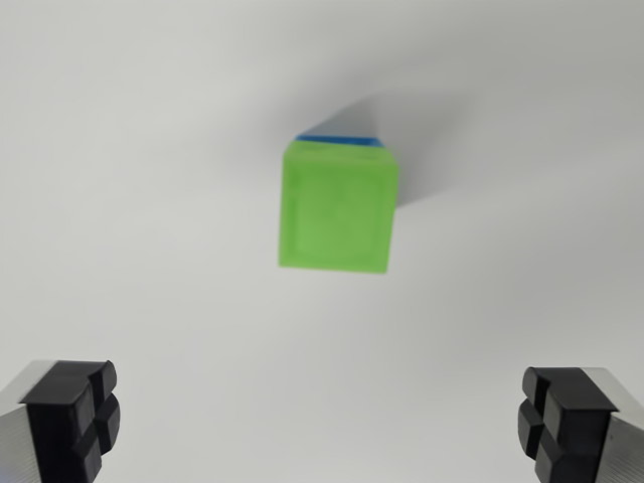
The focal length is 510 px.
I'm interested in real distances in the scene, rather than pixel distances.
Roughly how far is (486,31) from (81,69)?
0.25m

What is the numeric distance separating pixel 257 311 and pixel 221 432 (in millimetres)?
112

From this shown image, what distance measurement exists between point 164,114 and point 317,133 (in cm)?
10.0

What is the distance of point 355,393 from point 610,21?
0.998ft

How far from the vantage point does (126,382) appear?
1.304 feet

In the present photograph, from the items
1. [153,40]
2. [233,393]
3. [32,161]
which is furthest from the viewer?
[233,393]

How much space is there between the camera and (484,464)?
0.41m

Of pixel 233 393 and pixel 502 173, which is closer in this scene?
pixel 502 173

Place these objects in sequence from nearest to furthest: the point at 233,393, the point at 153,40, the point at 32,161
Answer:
the point at 153,40, the point at 32,161, the point at 233,393

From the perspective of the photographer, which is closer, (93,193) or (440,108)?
(440,108)

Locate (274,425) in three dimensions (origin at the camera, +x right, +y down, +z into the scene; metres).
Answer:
(-0.045, 0.145, 0.407)

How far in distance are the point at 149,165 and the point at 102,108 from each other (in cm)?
4.5

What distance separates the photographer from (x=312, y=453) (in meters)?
0.41

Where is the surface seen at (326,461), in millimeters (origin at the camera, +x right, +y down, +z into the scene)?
(-3, 178, 417)

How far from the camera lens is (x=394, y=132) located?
331mm

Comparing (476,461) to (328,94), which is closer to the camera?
(328,94)

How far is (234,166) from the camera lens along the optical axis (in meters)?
0.34

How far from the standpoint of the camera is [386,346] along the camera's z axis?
382 mm

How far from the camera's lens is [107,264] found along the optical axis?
0.37 meters

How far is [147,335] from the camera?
0.38 metres

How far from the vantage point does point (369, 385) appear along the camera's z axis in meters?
0.39

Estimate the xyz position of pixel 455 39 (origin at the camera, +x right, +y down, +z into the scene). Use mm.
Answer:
(76, -124, 313)

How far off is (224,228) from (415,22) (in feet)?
0.59
